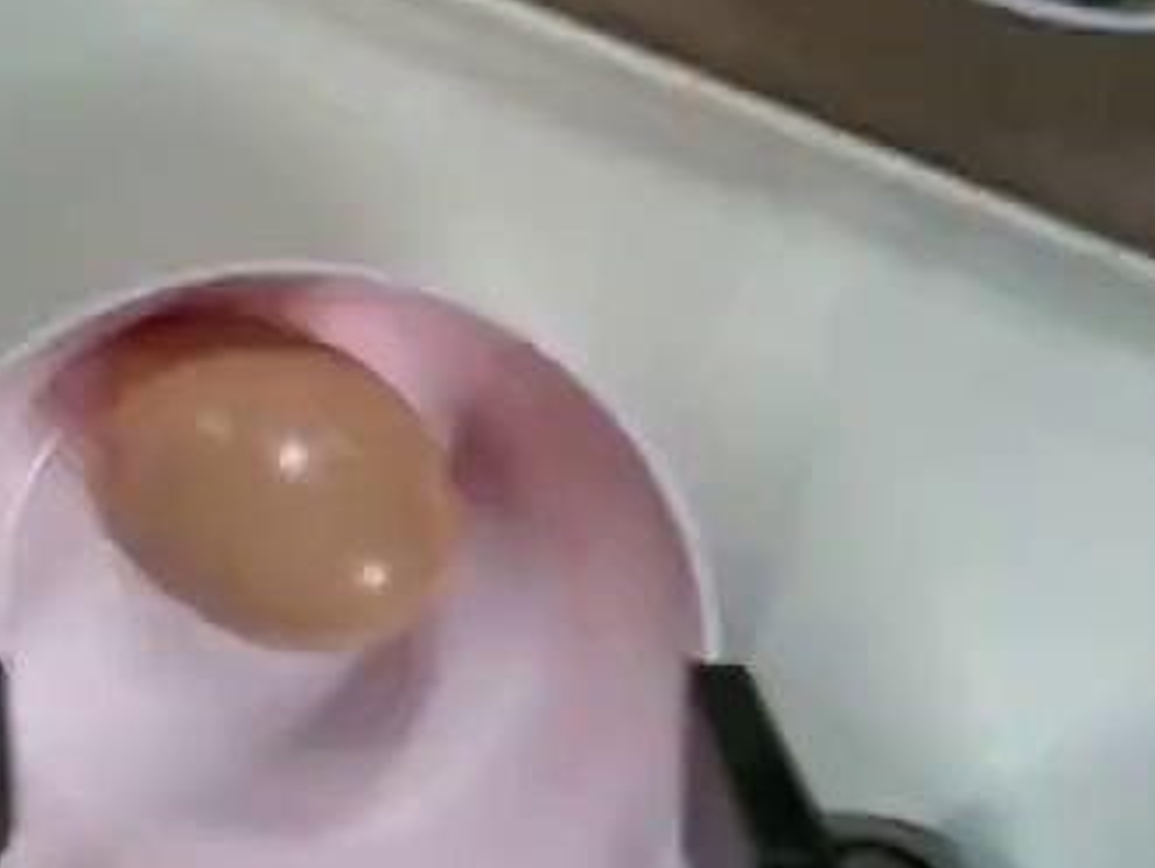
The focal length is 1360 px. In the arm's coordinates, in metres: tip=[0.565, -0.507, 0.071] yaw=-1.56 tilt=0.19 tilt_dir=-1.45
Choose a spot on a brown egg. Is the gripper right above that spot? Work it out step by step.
Brown egg: at (267, 477)
Spot straight below the gripper: (338, 660)
Gap right in the picture ~ -0.008 m
Gap up in the picture ~ 0.025 m
Picture right, in the arm's axes = (cos(yaw), sin(yaw)) = (cos(-1.56), sin(-1.56)) = (0.011, -1.000)
Picture up, in the arm's axes = (-sin(yaw), cos(yaw)) = (1.000, 0.011)
Move = gap right * picture right + gap up * picture up = -0.008 * (0.011, -1.000) + 0.025 * (1.000, 0.011) = (0.025, 0.008) m
Goal = tip + move = (0.565, -0.507) + (0.025, 0.008) = (0.590, -0.499) m
Distance to move = sqrt(0.025**2 + 0.008**2) = 0.026 m
Lined up (within 0.02 m)? 0.026 >= 0.02, so no
